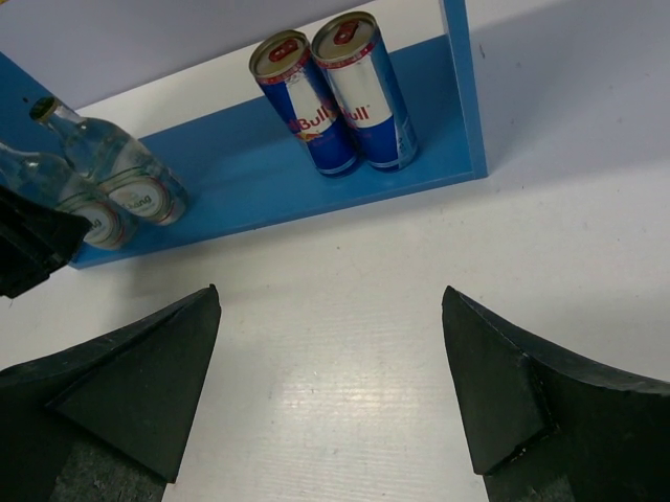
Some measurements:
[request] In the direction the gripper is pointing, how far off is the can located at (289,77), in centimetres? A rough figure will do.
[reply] 21
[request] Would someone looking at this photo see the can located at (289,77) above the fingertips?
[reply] yes
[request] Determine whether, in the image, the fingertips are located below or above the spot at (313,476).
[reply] above
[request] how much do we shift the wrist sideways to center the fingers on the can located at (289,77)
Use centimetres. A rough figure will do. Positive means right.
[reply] -4
